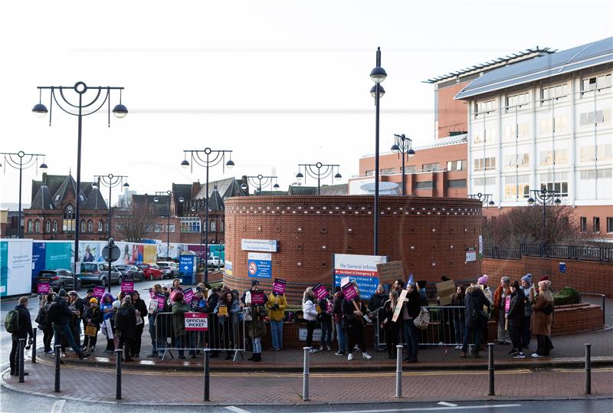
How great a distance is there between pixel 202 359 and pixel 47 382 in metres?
3.22

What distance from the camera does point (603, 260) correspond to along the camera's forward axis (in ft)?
97.0

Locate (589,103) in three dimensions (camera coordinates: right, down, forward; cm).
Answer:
(2465, -901, 5375)

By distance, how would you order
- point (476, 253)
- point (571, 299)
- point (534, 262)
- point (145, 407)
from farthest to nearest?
point (534, 262) → point (476, 253) → point (571, 299) → point (145, 407)

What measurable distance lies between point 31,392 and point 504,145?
194 ft

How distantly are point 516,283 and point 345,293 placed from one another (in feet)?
12.2

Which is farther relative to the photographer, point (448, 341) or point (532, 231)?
point (532, 231)

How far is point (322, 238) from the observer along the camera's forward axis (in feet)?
71.9

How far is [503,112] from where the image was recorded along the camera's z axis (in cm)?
6412

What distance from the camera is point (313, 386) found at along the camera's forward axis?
11.5 meters

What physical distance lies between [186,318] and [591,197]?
162ft

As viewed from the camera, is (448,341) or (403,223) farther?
(403,223)

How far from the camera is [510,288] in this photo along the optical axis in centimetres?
1420

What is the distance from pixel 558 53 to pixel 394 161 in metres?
24.9

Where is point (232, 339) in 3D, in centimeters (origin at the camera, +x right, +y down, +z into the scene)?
(-167, 302, 1398)

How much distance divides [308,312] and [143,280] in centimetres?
3571

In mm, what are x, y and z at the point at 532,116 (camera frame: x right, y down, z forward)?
(22060, -8764, 60344)

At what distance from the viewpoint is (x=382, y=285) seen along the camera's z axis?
1493 centimetres

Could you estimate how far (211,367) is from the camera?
13.2m

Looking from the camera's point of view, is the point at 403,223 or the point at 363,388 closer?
the point at 363,388

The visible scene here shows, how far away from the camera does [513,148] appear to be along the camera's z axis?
62781 millimetres

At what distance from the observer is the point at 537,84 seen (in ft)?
195

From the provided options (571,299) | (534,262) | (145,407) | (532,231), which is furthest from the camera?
(532,231)
